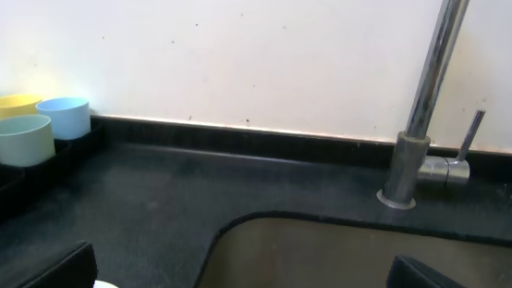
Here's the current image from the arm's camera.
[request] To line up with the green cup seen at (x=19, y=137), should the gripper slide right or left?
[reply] left
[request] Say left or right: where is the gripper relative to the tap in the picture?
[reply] left
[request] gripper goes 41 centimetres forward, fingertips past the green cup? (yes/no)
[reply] yes
